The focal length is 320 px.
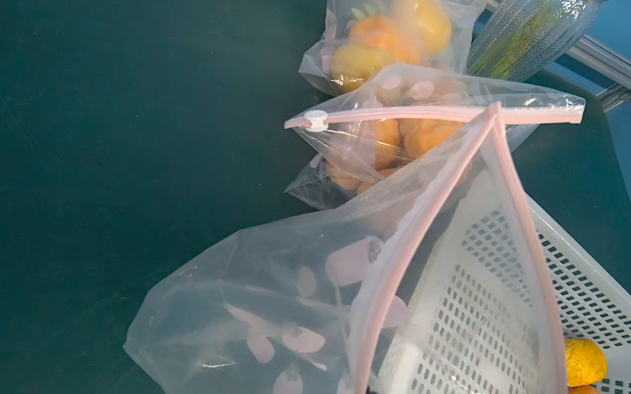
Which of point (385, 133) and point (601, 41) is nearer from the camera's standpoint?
point (385, 133)

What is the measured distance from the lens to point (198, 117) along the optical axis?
0.321m

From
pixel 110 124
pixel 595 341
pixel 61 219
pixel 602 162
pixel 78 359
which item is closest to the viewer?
pixel 78 359

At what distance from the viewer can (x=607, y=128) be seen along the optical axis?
1.949 feet

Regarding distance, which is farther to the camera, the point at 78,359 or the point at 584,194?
the point at 584,194

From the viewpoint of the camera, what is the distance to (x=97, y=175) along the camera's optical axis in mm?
280

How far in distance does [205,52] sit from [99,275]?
0.215 metres

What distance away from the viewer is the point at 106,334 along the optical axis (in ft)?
0.813

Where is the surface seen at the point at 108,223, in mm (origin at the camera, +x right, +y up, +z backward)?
(-158, -20, -271)

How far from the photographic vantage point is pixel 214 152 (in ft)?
1.030

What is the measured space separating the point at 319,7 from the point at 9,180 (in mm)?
347

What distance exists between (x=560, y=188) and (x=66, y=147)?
63.1cm

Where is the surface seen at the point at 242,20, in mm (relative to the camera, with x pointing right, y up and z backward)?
(-76, 179, -371)

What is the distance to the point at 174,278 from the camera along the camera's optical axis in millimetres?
270

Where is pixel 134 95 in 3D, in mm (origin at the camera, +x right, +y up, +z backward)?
(-155, 83, -310)

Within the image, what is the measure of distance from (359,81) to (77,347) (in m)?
0.320

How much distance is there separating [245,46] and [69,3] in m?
0.145

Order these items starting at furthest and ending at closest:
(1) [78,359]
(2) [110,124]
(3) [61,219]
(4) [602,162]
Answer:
(4) [602,162]
(2) [110,124]
(3) [61,219]
(1) [78,359]

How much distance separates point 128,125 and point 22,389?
0.622 ft

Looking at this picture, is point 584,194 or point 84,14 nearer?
point 84,14

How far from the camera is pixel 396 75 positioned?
11.90 inches

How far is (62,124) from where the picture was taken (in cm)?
28.6

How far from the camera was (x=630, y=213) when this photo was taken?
0.529 m
